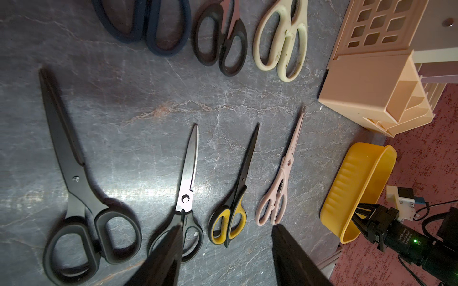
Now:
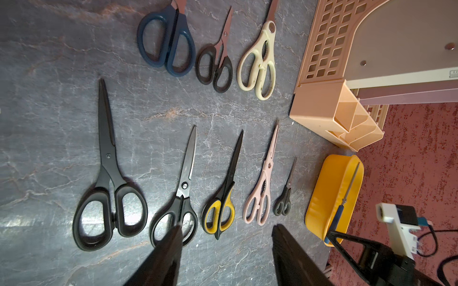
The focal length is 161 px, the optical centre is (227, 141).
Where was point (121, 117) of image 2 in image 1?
[88, 123]
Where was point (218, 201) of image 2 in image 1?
[227, 210]
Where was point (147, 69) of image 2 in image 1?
[118, 47]
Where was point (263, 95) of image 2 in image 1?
[288, 75]
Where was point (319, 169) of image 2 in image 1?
[344, 158]
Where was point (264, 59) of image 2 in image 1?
[293, 22]
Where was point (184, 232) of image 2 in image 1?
[188, 244]
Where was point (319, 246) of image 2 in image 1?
[332, 234]
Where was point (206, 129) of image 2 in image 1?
[210, 127]
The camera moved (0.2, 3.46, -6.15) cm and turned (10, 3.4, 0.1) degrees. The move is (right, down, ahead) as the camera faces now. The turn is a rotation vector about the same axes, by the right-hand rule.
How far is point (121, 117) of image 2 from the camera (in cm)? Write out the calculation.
Match in image 1: (88, 123)
Lens distortion: small
Corrected for the turn = (88, 123) rotated by (-10, -3.4, -0.1) degrees = (71, 151)
Disparity in x = 71 - 121 = -50 px
Pixels from centre = 71 - 227 = -156 px
Depth = (focal length * move right - pixels from centre * move ahead) / disparity = (161 * 0.2 - (-156) * (-6.15)) / (-50) = (32.2 - 959.4) / (-50) = -927.2 / (-50) = 18.5 cm
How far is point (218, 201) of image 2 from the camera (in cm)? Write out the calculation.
Match in image 1: (227, 210)
Lens distortion: small
Corrected for the turn = (227, 210) rotated by (-10, -3.4, -0.1) degrees = (217, 247)
Disparity in y = 247 - 201 = 46 px
Pixels from centre = 247 - 141 = 106 px
Depth = (focal length * move down - pixels from centre * move ahead) / disparity = (161 * 3.46 - 106 * (-6.15)) / 46 = (557.06 - (-651.9)) / 46 = 1208.96 / 46 = 26.3 cm
